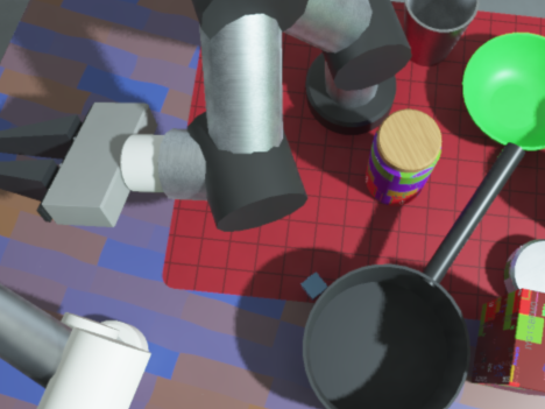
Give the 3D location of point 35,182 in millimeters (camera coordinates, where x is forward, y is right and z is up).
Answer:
(591, -210, 19)

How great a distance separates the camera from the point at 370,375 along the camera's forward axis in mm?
700

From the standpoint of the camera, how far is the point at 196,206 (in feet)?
2.534

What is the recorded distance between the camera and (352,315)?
28.34 inches

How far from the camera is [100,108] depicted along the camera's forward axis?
0.639 metres

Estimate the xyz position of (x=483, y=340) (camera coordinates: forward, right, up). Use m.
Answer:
(0.674, 0.235, -0.152)

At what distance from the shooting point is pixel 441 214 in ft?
2.453

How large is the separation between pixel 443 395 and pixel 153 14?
0.594 m

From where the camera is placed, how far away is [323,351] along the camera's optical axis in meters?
0.712

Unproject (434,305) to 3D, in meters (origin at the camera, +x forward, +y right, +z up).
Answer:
(0.694, 0.184, -0.115)

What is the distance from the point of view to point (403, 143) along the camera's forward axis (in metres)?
0.631

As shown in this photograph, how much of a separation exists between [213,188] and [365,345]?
0.287 m

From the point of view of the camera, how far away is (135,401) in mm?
717

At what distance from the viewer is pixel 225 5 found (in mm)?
464
